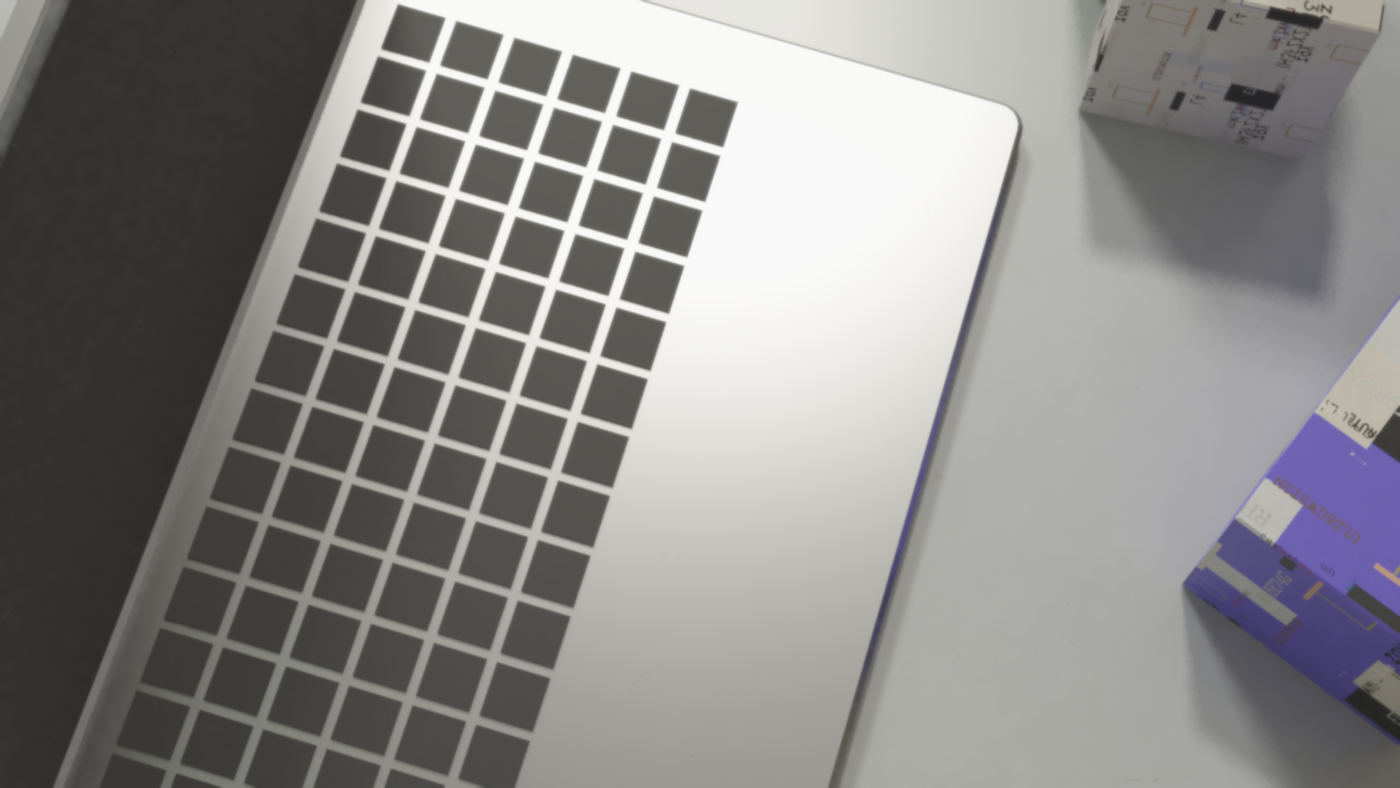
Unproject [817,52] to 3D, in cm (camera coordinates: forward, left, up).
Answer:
(82.3, -3.7, 10.6)

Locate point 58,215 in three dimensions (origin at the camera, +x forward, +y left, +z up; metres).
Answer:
(0.642, 0.156, 0.043)

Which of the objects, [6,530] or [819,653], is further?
[819,653]

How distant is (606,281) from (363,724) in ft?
0.50

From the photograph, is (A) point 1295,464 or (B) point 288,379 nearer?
(A) point 1295,464

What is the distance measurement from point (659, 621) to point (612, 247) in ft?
0.38

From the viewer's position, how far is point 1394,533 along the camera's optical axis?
71.6 cm

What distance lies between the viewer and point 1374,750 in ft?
2.52

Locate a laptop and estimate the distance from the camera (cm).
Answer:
(462, 389), 78.2 cm

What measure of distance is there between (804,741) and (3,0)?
34.4 centimetres

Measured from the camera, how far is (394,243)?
2.612 feet

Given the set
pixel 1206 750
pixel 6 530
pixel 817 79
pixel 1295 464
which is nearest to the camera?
pixel 6 530

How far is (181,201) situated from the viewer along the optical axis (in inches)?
28.20

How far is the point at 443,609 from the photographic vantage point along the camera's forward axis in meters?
0.76

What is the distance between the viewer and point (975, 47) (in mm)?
839

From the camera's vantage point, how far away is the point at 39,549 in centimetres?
68.2

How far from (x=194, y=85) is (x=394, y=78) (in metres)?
0.12

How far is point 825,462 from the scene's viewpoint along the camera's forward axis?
2.557 ft
